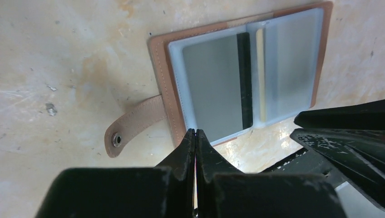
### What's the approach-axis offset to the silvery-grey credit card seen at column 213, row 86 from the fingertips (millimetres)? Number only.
31

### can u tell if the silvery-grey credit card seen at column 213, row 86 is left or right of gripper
right

